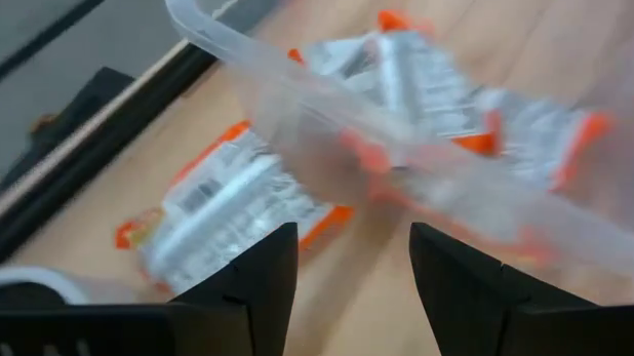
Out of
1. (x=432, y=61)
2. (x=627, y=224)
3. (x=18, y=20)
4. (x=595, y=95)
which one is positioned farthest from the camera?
(x=18, y=20)

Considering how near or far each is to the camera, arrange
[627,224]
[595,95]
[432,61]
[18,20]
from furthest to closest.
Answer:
[18,20]
[595,95]
[627,224]
[432,61]

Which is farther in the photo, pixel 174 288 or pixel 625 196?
pixel 625 196

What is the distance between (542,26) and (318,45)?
0.298m

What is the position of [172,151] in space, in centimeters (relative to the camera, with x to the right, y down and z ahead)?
(-12.4, -2.3, 28.8)

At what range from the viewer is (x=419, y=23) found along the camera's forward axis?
1.218ft

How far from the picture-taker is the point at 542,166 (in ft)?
0.634

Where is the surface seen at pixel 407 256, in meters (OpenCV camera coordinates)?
(0.072, 0.062, 0.260)

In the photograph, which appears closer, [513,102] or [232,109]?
[513,102]

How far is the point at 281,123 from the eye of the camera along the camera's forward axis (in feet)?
0.999

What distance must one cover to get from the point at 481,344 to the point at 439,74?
18.1 centimetres

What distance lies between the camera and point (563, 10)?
15.48 inches

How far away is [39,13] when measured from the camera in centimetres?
161.2

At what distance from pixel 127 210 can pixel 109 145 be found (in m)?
0.062

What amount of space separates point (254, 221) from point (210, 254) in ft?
0.116

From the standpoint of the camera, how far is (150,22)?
1.624 meters

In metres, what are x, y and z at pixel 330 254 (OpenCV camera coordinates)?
(0.011, 0.060, 0.257)

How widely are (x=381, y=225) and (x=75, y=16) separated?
2000mm

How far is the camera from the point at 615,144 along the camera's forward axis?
302mm

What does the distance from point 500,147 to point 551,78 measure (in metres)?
0.215

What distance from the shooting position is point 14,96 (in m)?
1.411

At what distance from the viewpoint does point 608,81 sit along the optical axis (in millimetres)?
340
